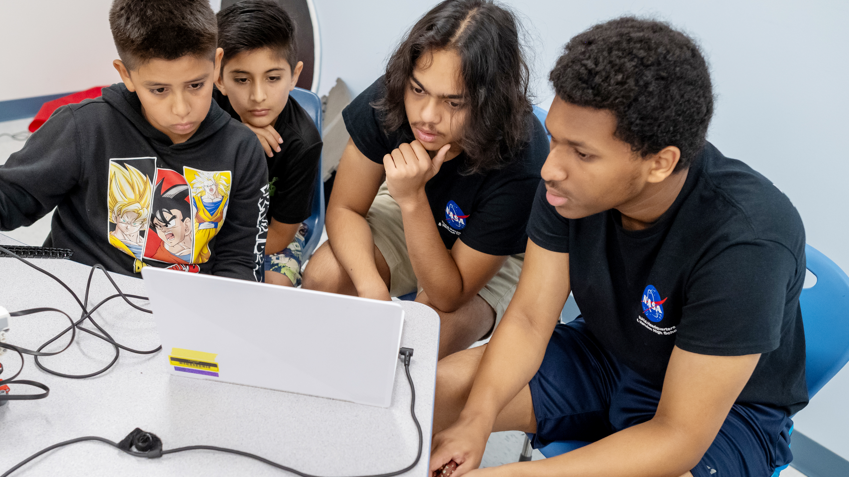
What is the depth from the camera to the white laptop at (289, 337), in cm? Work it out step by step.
Opposite edges: (150, 307), (401, 345)
True size parallel to the image plane ≈ 32.6 cm
Apparent size = √((401 - 150)² + (345 - 307)²) = 254 px
Focal length ≈ 710 px
Distance = focal length · true size / apparent size = 710 · 32.6 / 254 = 91.1 cm
